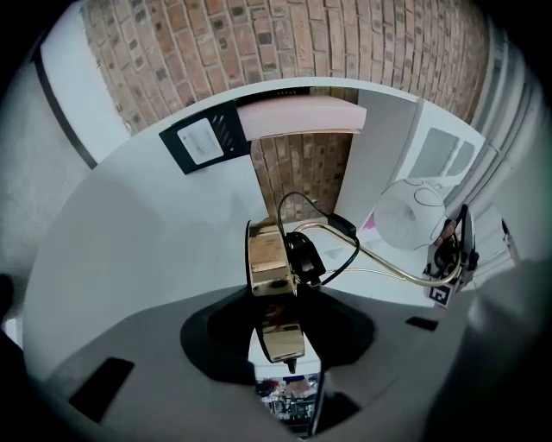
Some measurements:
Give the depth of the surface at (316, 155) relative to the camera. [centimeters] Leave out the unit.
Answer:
57.8
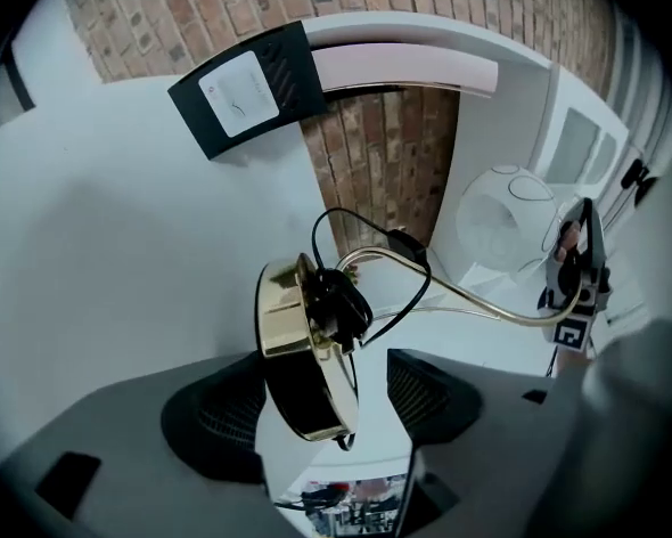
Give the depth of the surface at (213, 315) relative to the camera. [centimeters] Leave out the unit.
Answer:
14.6
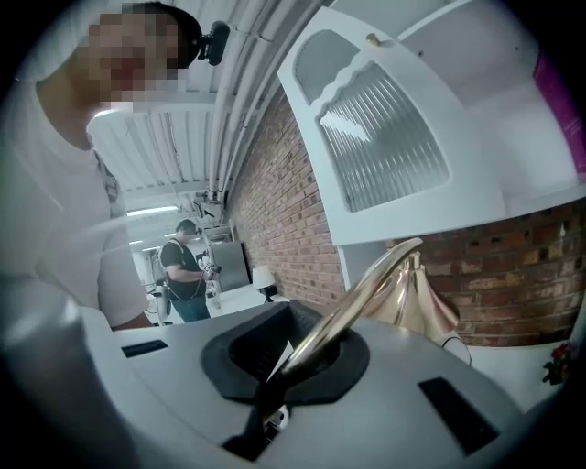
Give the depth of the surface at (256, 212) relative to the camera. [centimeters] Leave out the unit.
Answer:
160.7
